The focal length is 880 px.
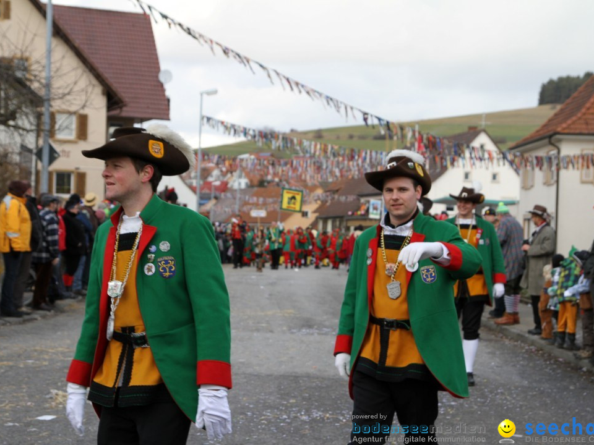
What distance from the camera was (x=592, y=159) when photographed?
84.9 feet

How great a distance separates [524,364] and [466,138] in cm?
5842

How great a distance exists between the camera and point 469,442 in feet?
21.2

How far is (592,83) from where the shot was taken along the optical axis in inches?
1539

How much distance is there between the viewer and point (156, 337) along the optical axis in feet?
11.7

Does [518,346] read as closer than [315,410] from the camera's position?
No

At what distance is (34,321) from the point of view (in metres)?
12.8

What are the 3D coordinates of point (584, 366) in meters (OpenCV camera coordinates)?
(3.35, 1.68, 10.20)

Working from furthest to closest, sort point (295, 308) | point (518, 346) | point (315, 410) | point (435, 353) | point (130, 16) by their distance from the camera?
point (130, 16) > point (295, 308) > point (518, 346) > point (315, 410) > point (435, 353)

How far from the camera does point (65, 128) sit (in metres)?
21.1

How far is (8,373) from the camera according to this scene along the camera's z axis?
8.58m

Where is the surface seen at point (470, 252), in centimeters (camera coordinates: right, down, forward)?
(90, 16, 457)

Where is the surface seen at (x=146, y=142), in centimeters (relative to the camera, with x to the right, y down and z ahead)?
(-64, -34, 375)

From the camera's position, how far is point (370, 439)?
4.42 meters

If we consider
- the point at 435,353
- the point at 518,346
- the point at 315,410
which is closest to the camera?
the point at 435,353

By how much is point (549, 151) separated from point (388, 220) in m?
33.3

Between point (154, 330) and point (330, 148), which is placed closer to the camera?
point (154, 330)

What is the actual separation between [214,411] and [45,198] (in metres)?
11.5

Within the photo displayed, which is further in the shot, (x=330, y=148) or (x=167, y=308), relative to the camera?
(x=330, y=148)

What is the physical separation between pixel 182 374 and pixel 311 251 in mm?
38763

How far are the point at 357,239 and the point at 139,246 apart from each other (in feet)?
5.55

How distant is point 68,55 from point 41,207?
24.1 meters

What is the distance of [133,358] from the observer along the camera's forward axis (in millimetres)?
3608
